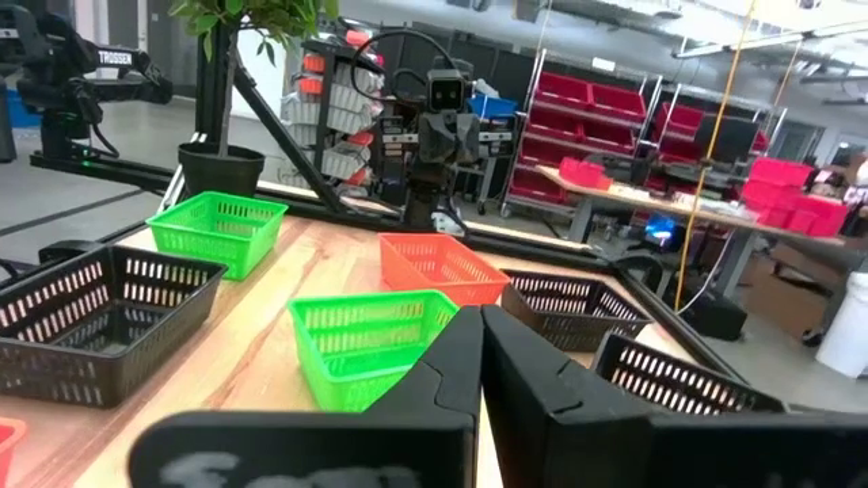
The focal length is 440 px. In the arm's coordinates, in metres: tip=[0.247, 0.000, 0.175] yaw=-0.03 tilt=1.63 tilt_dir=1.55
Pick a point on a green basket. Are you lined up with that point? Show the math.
Green basket: pixel (236, 239)
Spot straight below the gripper: below the image
Offset right in the image ≈ -0.201 m
Offset up in the image ≈ 0.340 m
Image right, in the arm's axes = (cos(yaw), sin(yaw)) = (cos(-0.03), sin(-0.03)) = (1.000, -0.030)
Image up, in the arm's axes = (-sin(yaw), cos(yaw)) = (0.030, 1.000)
Move = offset right * image right + offset up * image up = -0.201 * (1.000, -0.030) + 0.340 * (0.030, 1.000) = (-0.191, 0.346) m
Target = tip + move = (0.247, 0.000) + (-0.191, 0.346) = (0.056, 0.346) m
Distance to move = sqrt((-0.191)^2 + 0.346^2) = 0.395 m
Lined up (within 0.02 m)? 0.395 >= 0.02, so no
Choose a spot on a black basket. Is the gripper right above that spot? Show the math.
Black basket: pixel (98, 319)
Spot straight below the gripper: below the image
Offset right in the image ≈ -0.272 m
Offset up in the image ≈ 0.238 m
Image right, in the arm's axes = (cos(yaw), sin(yaw)) = (cos(-0.03), sin(-0.03)) = (1.000, -0.030)
Image up, in the arm's axes = (-sin(yaw), cos(yaw)) = (0.030, 1.000)
Move = offset right * image right + offset up * image up = -0.272 * (1.000, -0.030) + 0.238 * (0.030, 1.000) = (-0.265, 0.246) m
Target = tip + move = (0.247, 0.000) + (-0.265, 0.246) = (-0.018, 0.246) m
Distance to move = sqrt((-0.265)^2 + 0.246^2) = 0.362 m
Lined up (within 0.02 m)? 0.362 >= 0.02, so no
